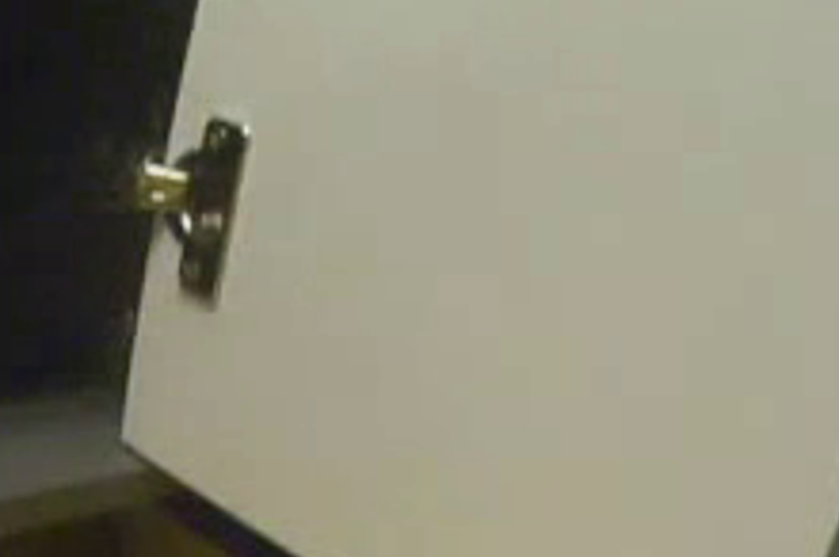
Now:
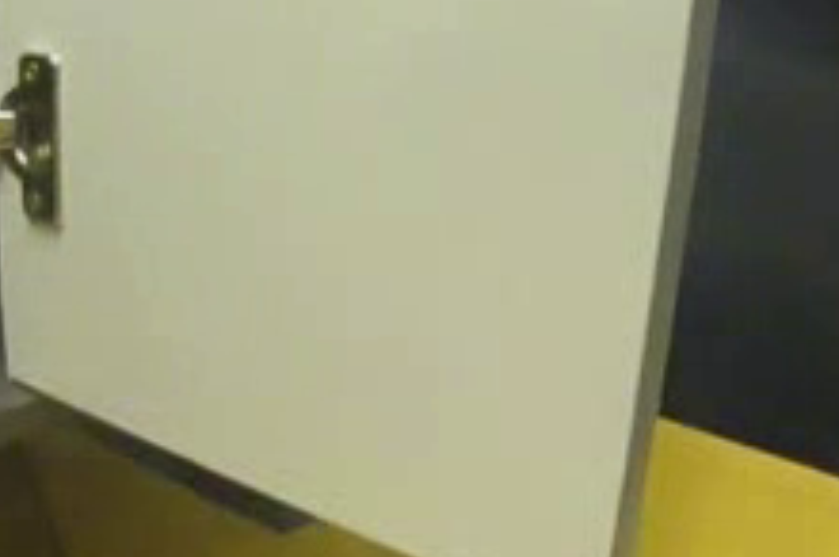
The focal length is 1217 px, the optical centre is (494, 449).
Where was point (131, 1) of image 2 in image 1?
[343, 79]
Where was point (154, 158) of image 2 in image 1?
[333, 242]
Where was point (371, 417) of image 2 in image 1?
[520, 547]
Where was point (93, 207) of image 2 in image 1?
[256, 285]
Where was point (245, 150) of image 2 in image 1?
[442, 256]
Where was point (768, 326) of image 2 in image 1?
hidden
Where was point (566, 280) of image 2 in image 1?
[762, 444]
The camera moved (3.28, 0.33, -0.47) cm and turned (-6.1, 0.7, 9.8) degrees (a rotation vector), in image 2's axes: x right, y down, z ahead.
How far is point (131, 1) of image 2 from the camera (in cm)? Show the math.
In image 1: (343, 79)
Lens distortion: too large to triangulate
Estimated depth ≈ 28.5 cm
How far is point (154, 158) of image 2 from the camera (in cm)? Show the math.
In image 1: (333, 242)
Lens distortion: too large to triangulate
Estimated depth ≈ 29.7 cm
